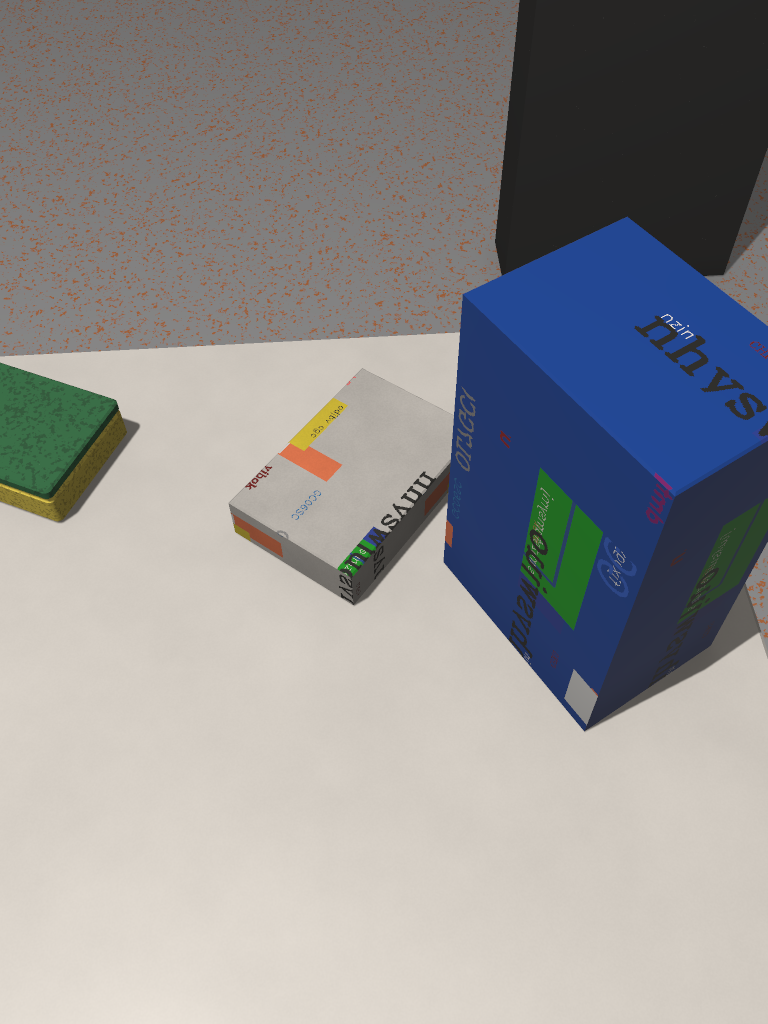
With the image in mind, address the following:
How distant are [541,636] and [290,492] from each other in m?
0.126

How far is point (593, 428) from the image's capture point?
279 millimetres

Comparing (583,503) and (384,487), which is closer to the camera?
(583,503)

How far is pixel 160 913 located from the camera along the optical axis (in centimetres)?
34.8

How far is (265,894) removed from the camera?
1.153ft

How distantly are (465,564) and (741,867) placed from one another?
0.505 ft

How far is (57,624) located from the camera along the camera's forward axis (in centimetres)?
41.7

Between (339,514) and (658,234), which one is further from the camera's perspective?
(658,234)

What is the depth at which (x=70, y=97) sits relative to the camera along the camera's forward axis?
202.0 cm

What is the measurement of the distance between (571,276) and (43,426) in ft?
0.852

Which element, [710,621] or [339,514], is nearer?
[710,621]

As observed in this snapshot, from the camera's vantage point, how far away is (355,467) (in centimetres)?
43.5

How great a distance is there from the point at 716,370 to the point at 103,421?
0.282 m

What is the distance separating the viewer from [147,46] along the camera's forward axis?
2.133 m

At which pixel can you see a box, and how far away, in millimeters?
(350, 485), 429 millimeters

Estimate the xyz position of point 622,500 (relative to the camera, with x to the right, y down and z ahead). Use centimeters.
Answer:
(6.9, -0.3, 28.3)

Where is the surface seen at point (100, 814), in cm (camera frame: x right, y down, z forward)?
(-10.7, 11.4, 36.9)

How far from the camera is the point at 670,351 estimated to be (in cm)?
29.1
